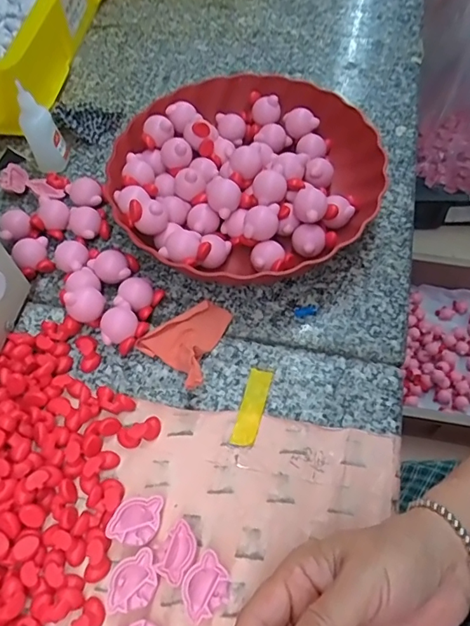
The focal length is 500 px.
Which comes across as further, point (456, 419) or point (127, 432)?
point (456, 419)

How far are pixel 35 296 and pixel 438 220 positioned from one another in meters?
1.234

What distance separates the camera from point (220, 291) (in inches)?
17.19

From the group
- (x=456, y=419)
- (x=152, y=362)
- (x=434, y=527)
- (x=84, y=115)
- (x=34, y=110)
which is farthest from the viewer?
(x=456, y=419)

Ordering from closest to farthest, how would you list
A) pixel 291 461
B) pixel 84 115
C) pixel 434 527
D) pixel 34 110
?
pixel 434 527
pixel 291 461
pixel 34 110
pixel 84 115

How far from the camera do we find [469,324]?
4.014ft

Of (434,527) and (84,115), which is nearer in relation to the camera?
(434,527)

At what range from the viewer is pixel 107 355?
40.2 centimetres

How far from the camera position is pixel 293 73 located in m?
0.603

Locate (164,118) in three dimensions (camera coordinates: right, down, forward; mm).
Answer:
(-68, -187, 476)

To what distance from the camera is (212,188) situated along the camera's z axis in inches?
17.39

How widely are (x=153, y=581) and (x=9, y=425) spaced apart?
142 mm

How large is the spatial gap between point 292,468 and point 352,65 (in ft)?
1.625

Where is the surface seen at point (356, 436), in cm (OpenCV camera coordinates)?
(8.7, 8.8, 35.5)

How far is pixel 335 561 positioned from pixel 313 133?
0.384m

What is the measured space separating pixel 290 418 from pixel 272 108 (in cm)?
31.8

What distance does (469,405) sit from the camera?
1123 millimetres

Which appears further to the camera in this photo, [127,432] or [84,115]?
[84,115]

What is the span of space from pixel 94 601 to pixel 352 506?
174 mm

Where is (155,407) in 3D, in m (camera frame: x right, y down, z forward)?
(-0.060, 0.071, 0.373)

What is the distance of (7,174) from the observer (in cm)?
51.3

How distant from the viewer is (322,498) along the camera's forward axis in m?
0.334

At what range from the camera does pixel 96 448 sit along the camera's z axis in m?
0.350
